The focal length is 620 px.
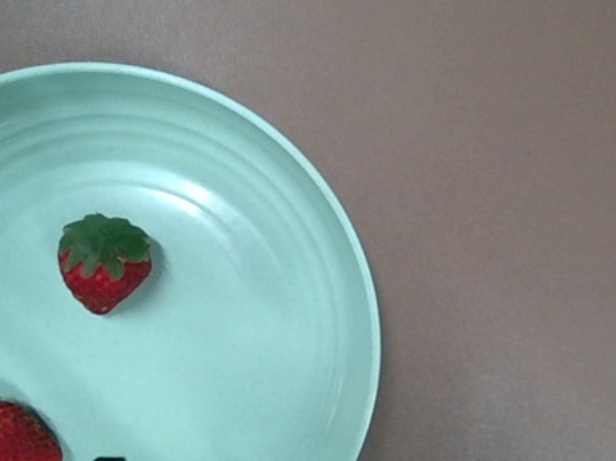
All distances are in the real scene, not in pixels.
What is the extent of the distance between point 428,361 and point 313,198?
0.082 m

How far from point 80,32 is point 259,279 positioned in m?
0.116

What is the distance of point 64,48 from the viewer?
244 mm

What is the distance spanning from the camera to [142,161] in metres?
0.237

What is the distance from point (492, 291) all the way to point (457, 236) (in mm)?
27

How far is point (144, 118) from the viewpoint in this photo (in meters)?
0.232

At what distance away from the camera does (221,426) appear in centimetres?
23.8

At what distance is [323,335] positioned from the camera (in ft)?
0.771

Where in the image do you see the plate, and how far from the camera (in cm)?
[299,275], 23.8 cm

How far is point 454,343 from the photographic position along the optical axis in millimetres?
248

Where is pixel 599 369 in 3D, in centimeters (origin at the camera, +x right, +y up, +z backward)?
(12.3, -5.8, -24.9)

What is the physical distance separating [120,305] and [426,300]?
11.9 cm

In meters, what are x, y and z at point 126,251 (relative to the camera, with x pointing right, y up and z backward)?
(-0.062, -0.007, -0.218)

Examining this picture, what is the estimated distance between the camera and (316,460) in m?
0.228

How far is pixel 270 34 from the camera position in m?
0.246
